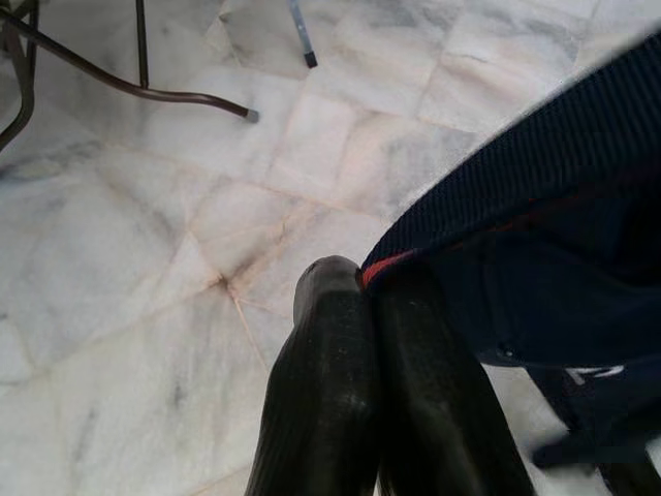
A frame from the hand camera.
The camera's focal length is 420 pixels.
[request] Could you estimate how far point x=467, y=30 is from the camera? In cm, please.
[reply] 91.5 cm.
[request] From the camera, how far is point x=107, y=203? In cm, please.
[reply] 82.8 cm.
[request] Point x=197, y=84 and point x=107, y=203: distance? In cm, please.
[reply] 32.5 cm.
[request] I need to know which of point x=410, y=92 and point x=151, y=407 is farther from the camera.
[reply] Point x=410, y=92.
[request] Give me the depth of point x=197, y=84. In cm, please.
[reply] 92.0 cm.
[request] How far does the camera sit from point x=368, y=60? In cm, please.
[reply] 90.6 cm.
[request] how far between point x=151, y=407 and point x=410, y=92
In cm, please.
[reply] 76.5 cm.
